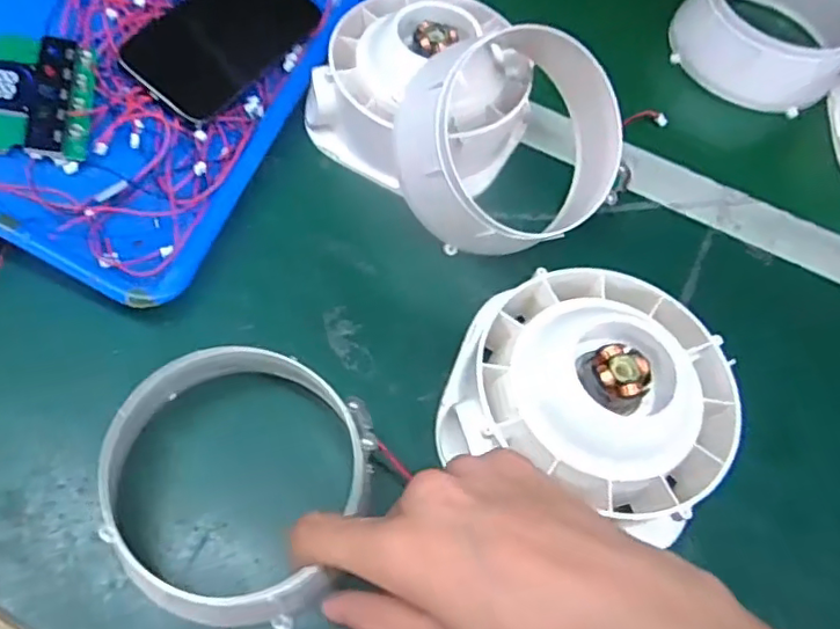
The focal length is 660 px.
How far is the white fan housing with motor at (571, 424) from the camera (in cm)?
33.6
